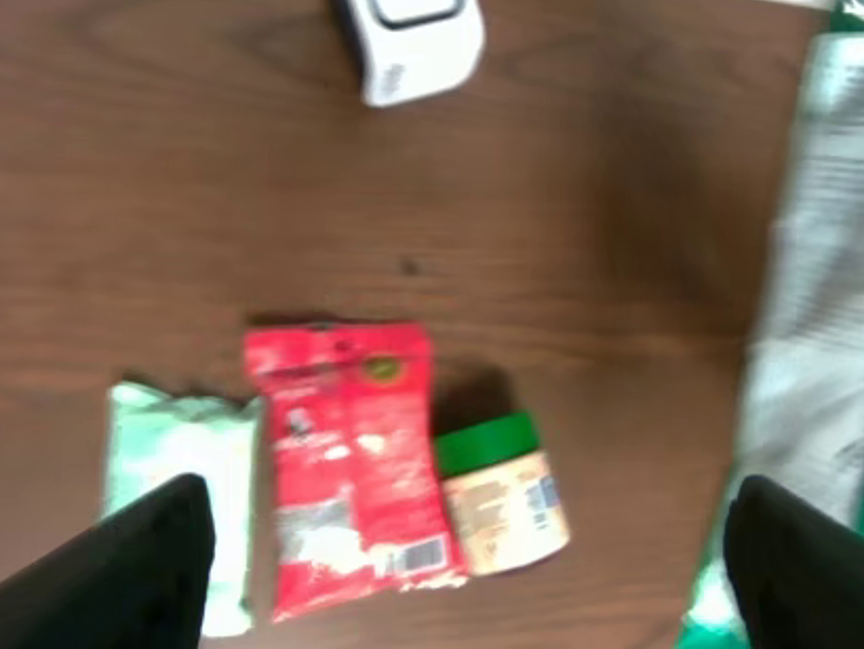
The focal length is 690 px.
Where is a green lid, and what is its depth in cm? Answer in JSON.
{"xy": [494, 441], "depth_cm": 40.1}
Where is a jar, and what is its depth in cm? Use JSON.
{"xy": [504, 502], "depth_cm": 39.0}
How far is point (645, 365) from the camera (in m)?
0.522
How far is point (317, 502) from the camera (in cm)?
39.1
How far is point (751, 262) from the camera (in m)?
0.584
